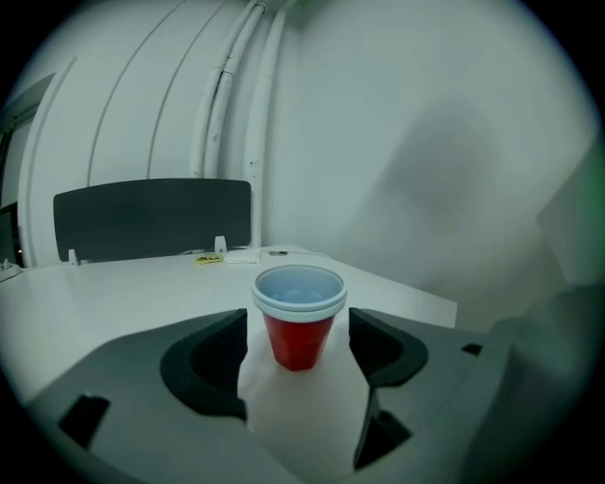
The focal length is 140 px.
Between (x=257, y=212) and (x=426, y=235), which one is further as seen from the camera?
(x=257, y=212)

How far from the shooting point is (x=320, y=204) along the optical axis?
601 mm

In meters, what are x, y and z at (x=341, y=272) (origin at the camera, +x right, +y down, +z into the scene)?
(0.098, 0.078, 0.346)

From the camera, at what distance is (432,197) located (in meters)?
0.277

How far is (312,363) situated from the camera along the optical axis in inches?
4.08

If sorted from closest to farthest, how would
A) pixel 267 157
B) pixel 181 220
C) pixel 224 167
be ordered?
pixel 181 220
pixel 224 167
pixel 267 157

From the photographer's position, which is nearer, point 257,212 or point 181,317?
point 181,317

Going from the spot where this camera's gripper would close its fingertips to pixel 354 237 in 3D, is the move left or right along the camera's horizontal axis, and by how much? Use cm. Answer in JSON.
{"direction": "right", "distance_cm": 17.6}

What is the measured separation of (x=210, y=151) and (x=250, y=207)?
0.273 metres

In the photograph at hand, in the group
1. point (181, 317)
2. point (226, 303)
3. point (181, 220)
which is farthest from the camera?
point (181, 220)

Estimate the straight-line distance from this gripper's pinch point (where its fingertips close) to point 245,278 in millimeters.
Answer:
227

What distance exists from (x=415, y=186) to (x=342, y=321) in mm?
380

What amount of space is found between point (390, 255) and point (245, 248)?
507 millimetres

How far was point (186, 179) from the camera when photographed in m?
0.365

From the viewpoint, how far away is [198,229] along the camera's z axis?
1.376 ft

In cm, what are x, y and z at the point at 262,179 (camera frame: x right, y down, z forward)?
(-16.7, -26.0, 54.9)

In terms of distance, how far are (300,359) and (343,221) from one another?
48.0cm

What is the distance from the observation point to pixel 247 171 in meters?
0.506

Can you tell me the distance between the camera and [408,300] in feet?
0.684

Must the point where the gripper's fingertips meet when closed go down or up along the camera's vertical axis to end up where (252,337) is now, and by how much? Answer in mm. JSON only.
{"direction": "down", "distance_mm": 57}

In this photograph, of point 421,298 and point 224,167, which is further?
point 224,167

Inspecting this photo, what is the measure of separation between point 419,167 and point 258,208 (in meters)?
0.555

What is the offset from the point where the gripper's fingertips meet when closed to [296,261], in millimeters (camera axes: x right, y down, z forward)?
(-27, 6, 318)

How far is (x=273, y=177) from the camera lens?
0.675m

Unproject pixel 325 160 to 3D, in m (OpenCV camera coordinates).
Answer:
(0.096, -0.345, 0.549)

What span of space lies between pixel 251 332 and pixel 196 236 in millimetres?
423

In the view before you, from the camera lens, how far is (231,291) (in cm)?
23.5
